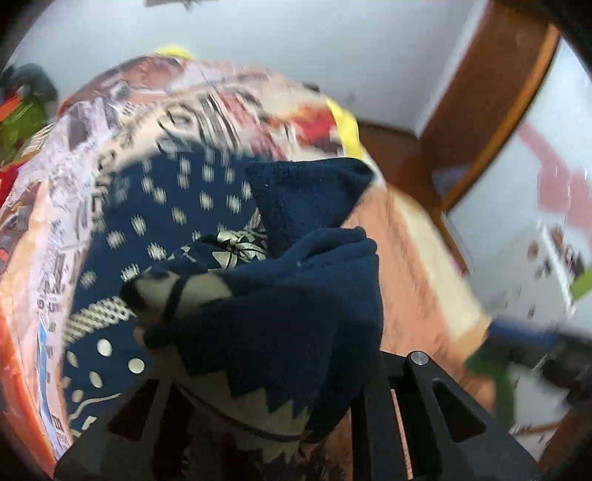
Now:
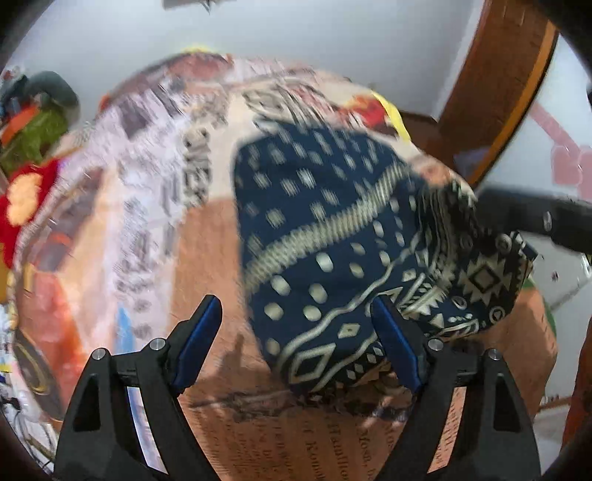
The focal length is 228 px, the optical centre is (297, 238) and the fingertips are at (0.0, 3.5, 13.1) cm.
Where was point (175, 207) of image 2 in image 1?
[84, 233]
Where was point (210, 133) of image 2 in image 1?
[118, 155]
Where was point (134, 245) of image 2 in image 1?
[53, 267]
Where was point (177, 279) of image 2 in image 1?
[69, 310]
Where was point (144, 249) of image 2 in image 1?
[60, 272]
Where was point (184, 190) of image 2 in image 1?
[91, 216]
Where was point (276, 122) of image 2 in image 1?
[176, 141]
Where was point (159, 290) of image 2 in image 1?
[61, 315]
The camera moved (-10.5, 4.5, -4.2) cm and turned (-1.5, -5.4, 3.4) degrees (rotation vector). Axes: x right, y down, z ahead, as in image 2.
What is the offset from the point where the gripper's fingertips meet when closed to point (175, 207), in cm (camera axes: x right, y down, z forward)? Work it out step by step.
Match in image 1: (84, 233)
Lens distortion: too large to triangulate
Depth by eye ~ 26.1 cm
Right of the camera ~ -15.6 cm
Down from the camera ~ -4.0 cm
Offset = (right, down, depth) - fingertips = (-15.6, -4.0, 26.1) - (0.0, 3.5, 13.1) = (-15.6, -7.5, 13.0) cm
Would closing now pinch that exact spot? no
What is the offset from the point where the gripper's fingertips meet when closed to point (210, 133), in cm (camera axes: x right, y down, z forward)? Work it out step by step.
Match in image 1: (118, 155)
Lens distortion: too large to triangulate
Depth by eye ~ 27.9 cm
Right of the camera ~ -12.2 cm
Down from the camera ~ -14.8 cm
Offset = (right, down, depth) - fingertips = (-12.2, -14.8, 27.9) - (0.0, 3.5, 13.1) = (-12.2, -18.3, 14.8) cm
Would closing now pinch that exact spot? no
